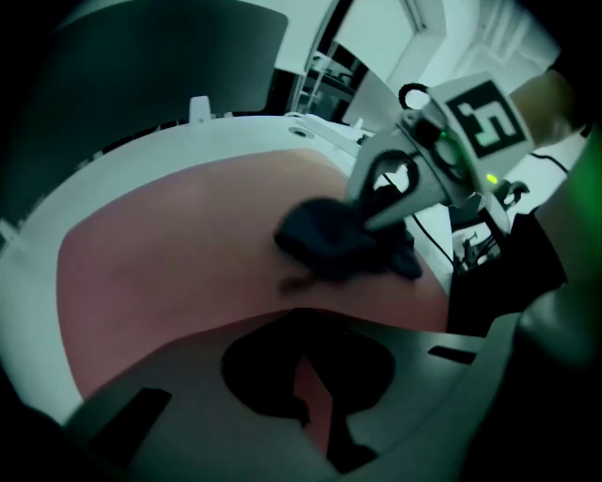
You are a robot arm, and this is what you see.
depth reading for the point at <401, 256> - 15.2 centimetres
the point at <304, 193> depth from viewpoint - 17.0 centimetres
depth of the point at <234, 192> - 13.7 centimetres
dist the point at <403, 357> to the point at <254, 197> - 22.9 centimetres
